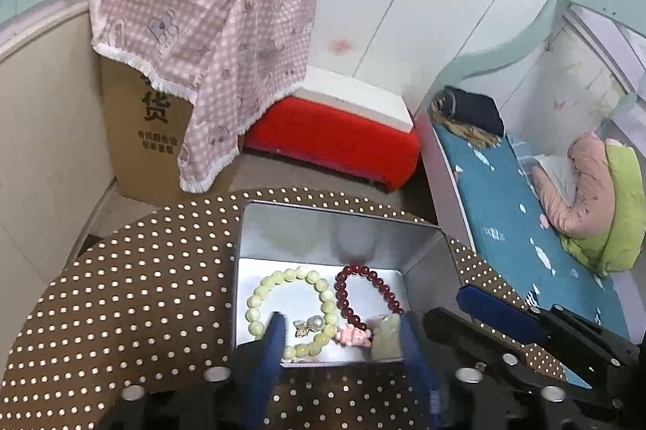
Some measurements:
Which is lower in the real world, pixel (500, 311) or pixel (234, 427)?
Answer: Pixel (500, 311).
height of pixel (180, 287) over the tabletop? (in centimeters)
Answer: 0.0 centimeters.
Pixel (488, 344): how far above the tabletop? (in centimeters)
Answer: 10.6 centimeters.
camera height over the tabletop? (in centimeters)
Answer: 19.8 centimeters.
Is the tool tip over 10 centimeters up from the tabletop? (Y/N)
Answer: N.
